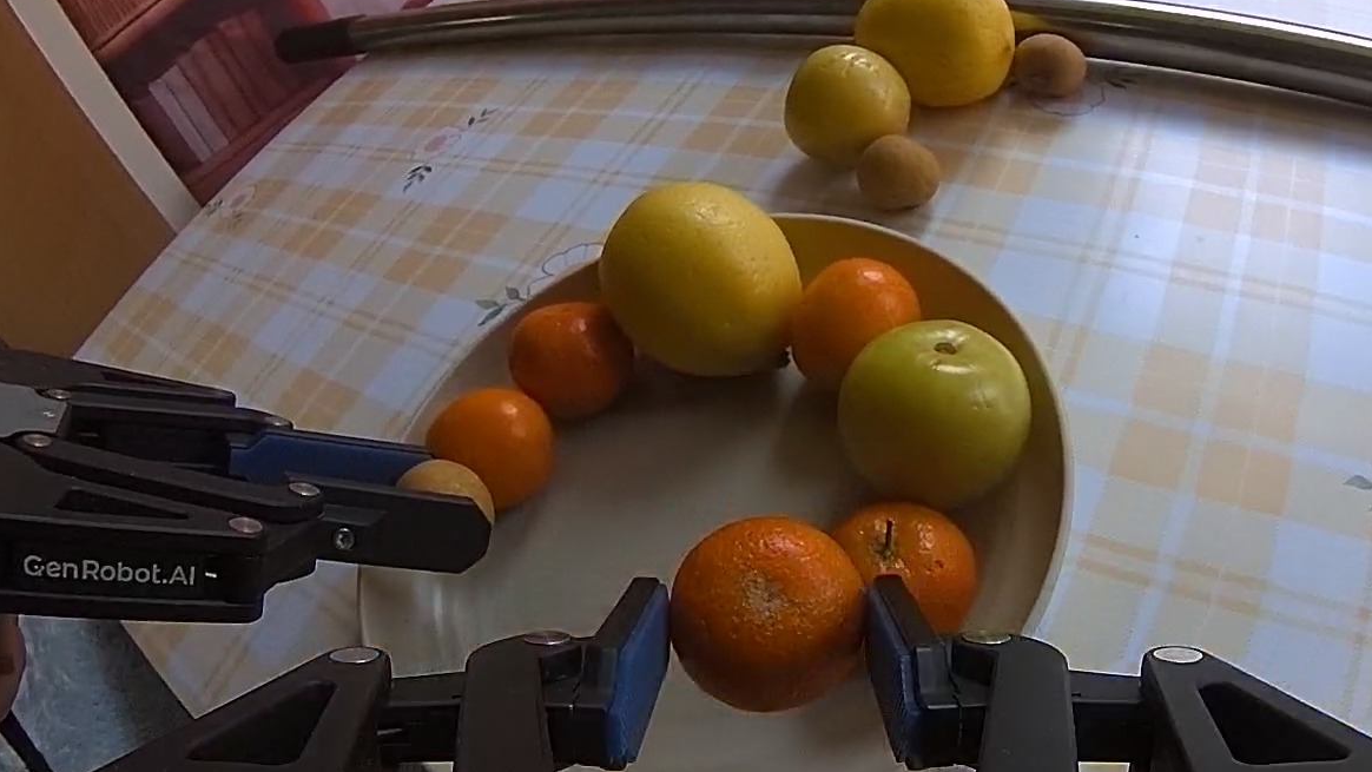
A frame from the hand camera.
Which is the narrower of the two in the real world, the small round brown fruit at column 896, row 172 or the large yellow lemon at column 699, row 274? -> the small round brown fruit
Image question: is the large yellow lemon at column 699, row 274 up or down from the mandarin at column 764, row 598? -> up
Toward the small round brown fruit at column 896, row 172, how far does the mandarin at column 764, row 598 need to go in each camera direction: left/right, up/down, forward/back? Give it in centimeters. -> right by 4.4 cm, up by 10.6 cm, forward by 16.1 cm
